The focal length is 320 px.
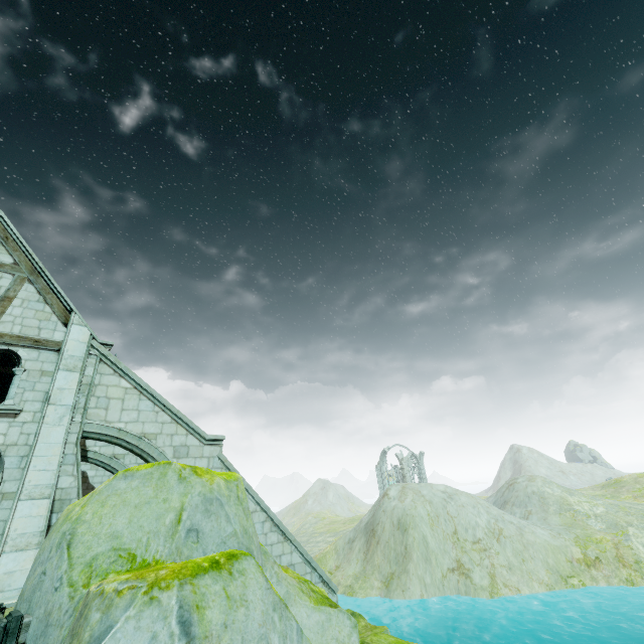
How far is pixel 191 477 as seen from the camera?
574cm

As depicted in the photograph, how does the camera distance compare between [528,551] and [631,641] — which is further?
[528,551]

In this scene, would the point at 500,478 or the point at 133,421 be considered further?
the point at 500,478

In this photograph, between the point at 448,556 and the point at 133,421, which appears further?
the point at 448,556

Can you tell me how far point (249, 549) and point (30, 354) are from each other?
359 inches

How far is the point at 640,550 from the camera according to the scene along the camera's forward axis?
2756cm

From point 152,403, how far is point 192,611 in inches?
350

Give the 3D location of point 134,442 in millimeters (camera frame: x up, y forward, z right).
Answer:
(-3898, 10438, -6083)

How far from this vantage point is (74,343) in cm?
1044

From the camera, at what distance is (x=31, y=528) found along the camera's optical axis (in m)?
7.84

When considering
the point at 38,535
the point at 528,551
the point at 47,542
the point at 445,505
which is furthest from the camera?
the point at 445,505

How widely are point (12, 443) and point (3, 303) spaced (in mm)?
4239

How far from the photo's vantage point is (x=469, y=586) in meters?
27.3

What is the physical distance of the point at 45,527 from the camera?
800 cm

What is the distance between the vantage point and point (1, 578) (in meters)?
7.12

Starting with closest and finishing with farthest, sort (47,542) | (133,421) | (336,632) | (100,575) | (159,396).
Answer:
(100,575), (47,542), (336,632), (133,421), (159,396)

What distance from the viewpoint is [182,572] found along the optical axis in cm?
389

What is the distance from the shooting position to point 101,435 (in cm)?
1002

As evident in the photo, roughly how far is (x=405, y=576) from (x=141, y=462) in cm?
2728

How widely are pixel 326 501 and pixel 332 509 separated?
9.54 feet

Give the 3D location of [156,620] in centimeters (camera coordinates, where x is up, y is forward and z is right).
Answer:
(-317, 342, -176)

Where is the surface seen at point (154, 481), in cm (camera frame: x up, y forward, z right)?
(-276, 558, -290)

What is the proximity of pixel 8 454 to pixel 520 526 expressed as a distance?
39.1 meters
